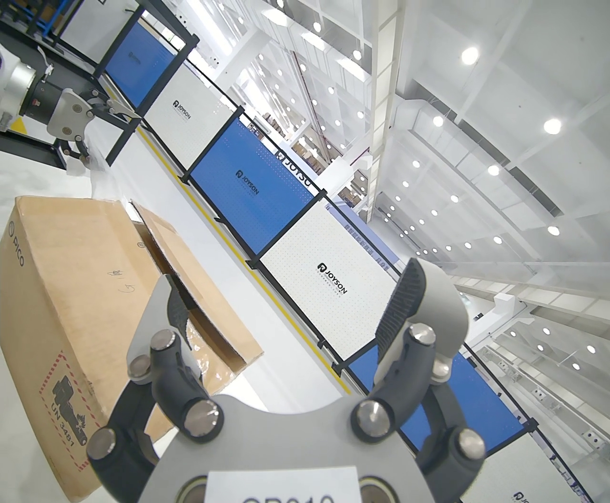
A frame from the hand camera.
Question: Along the viewing direction, how far away is pixel (349, 232)?
Options: 21.8 inches | 45.5 inches | 94.9 inches
Answer: 94.9 inches

Question: Along the viewing direction, how far away is pixel (55, 175)?
Options: 30.9 inches | 14.1 inches | 45.7 inches | 20.9 inches
Answer: 20.9 inches

Question: Along the viewing direction, how far away is pixel (105, 277)?
Options: 6.8 inches | 9.9 inches | 4.7 inches | 3.3 inches
Answer: 9.9 inches

Question: Along the viewing direction, how far away is pixel (175, 338)?
Options: 1.0 inches | 3.1 inches | 1.4 inches | 2.1 inches
Answer: 3.1 inches

Question: Along the viewing direction, how far away is pixel (331, 369)?
Options: 89.3 inches | 41.3 inches | 192.9 inches | 416.8 inches
Answer: 89.3 inches

Question: Along the viewing direction, how far away is pixel (175, 371)?
Options: 1.0 inches | 2.7 inches | 1.6 inches
Answer: 2.7 inches

Question: What's the range from the camera to pixel (65, 467)?
Options: 4.4 inches | 8.3 inches | 15.7 inches
Answer: 8.3 inches

Question: How distant is pixel (175, 338) from pixel (331, 369)?
Options: 463.1 inches | 97.9 inches | 45.0 inches | 213.0 inches
Answer: 97.9 inches

